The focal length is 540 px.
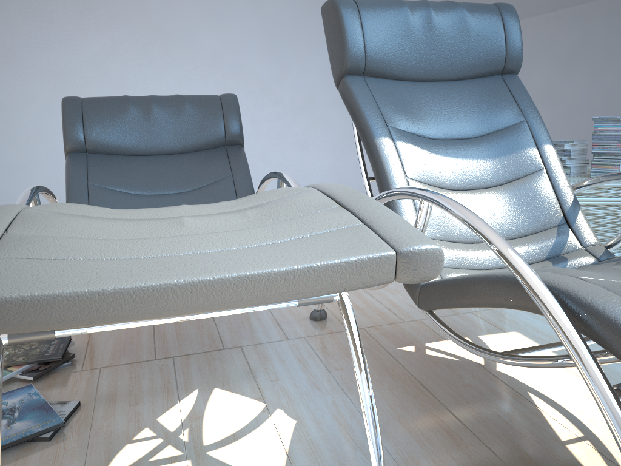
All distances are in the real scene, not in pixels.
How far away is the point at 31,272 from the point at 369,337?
5.27 feet

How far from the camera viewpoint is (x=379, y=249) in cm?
69

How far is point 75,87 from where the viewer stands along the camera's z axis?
12.3ft

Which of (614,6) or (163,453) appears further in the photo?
(614,6)

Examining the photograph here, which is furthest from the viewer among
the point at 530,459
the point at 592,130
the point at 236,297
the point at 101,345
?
the point at 592,130

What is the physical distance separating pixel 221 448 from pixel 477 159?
1209 mm

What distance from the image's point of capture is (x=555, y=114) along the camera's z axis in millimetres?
3880

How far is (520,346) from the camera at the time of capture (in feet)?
6.49

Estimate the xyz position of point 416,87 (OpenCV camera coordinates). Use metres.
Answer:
(0.38, -0.52, 1.92)

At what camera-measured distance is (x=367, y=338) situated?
81.8 inches

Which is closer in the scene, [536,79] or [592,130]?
[592,130]

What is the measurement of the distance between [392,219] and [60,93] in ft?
11.9

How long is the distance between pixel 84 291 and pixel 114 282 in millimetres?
34

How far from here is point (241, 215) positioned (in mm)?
935

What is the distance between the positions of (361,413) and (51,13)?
3.45 m

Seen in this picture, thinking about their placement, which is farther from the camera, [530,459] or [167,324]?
[167,324]

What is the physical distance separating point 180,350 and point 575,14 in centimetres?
337

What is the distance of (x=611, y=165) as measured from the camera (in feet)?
8.35

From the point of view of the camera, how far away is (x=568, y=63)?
12.2 ft

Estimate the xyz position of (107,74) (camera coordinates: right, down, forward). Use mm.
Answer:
(-1440, -1118, 3805)

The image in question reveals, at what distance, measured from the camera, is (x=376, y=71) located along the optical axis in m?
1.87

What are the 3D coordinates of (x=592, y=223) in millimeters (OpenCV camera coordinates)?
(1293, -43, 2469)

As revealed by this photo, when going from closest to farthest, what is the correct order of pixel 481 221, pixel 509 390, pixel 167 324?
pixel 481 221 → pixel 509 390 → pixel 167 324
